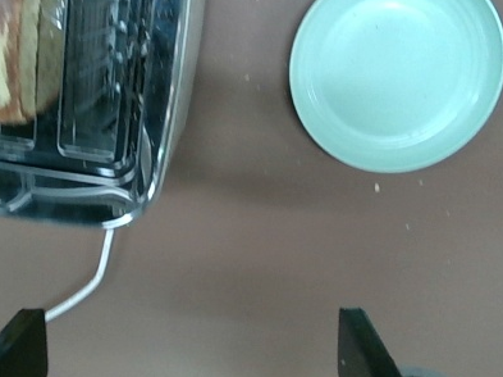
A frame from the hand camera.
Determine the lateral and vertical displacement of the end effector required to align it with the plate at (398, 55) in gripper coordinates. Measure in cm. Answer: right: 17.4 cm, then up: 10.6 cm
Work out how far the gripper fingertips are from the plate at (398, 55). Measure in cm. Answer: 37.7 cm
